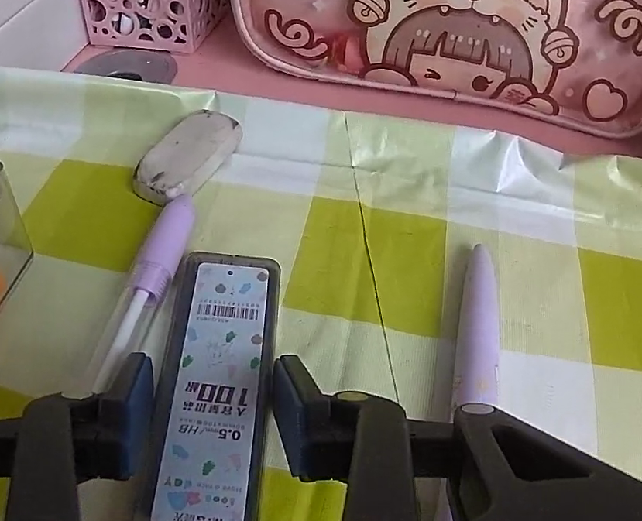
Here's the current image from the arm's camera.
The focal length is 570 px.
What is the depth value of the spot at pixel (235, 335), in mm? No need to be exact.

175

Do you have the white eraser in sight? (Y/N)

Y

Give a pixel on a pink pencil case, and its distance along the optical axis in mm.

(451, 0), 227 mm

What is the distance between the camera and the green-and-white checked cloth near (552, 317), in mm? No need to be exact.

194

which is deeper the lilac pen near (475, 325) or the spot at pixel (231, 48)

spot at pixel (231, 48)

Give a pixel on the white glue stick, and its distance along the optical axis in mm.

Not in view

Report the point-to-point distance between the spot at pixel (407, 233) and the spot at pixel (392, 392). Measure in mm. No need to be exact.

67

